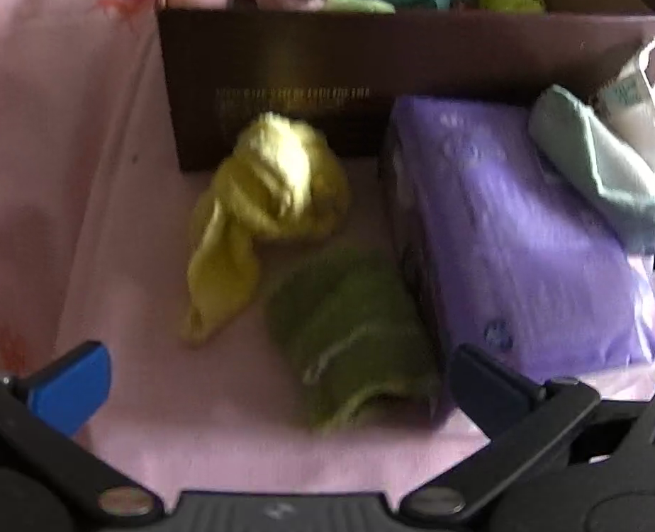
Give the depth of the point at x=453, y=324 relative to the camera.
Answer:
Its depth is about 19.4 cm.
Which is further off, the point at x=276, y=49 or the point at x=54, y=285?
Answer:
The point at x=54, y=285 sits farther back.
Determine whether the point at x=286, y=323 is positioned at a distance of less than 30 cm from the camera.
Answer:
Yes
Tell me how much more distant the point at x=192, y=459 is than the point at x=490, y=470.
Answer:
About 13.7 cm.
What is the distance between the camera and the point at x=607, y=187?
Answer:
Estimated at 22.7 cm.
